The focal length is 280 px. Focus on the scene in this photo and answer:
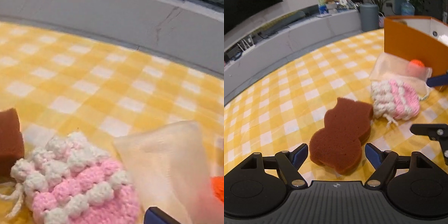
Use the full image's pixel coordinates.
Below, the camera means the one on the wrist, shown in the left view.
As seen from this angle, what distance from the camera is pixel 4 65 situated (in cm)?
36.6

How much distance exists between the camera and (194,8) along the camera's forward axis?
4.875 ft

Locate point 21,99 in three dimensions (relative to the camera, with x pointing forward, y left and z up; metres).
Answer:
(0.310, 0.102, 0.015)

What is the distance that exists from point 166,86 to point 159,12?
1.220 meters

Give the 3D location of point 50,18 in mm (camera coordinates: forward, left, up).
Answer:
(1684, 370, 596)

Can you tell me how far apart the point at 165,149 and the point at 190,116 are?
9.3cm

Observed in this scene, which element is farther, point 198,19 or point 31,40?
point 198,19

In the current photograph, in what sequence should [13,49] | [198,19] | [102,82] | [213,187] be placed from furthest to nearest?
[198,19] > [13,49] > [102,82] > [213,187]

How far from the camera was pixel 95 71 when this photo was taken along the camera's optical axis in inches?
15.43

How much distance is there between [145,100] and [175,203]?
159 mm

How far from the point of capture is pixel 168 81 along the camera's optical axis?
1.340 feet

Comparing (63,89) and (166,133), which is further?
(63,89)

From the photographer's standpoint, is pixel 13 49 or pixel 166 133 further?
pixel 13 49

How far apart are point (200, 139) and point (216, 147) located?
0.221 ft

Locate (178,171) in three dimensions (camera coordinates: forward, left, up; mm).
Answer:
(247, -61, -52)

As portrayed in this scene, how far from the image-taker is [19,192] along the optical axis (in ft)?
0.619

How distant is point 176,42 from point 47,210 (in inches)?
59.25

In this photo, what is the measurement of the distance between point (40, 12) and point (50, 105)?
1.550m

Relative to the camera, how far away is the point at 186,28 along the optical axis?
1.485 metres

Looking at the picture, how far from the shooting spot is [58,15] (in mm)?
1658

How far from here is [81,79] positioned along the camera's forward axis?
36.8 cm

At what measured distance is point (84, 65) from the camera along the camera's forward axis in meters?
0.403

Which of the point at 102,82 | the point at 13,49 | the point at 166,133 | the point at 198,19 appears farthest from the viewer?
the point at 198,19
